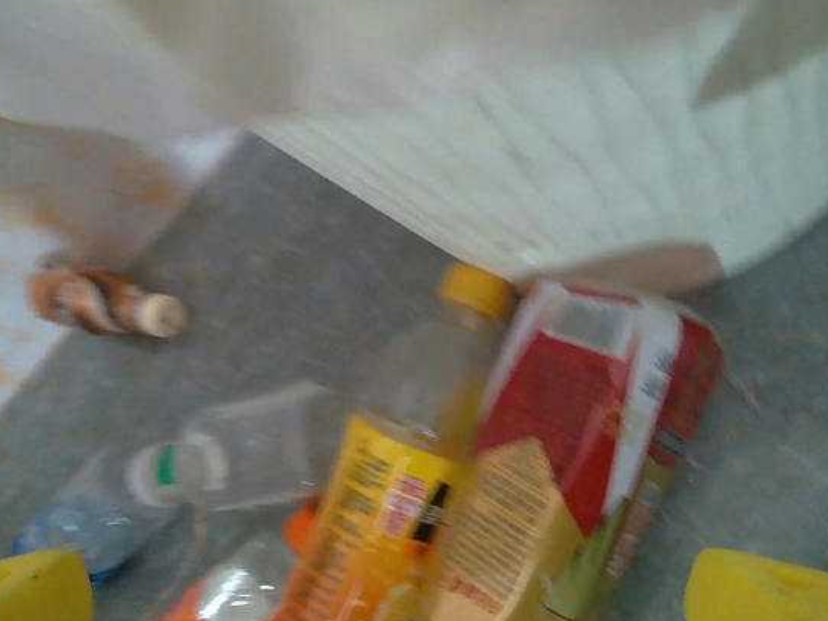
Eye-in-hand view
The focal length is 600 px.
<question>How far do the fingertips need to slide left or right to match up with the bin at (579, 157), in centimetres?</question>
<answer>For the bin at (579, 157): 5.0 cm to the right.</answer>
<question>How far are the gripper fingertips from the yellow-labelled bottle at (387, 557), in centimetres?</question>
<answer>Looks like 15.8 cm.</answer>
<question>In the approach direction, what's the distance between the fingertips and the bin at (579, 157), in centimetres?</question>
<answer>The bin at (579, 157): 9.3 cm.</answer>
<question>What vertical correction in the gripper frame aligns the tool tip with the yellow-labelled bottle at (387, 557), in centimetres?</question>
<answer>The TCP, moving up or down in gripper coordinates to center on the yellow-labelled bottle at (387, 557), needs to go 11.0 cm down.</answer>
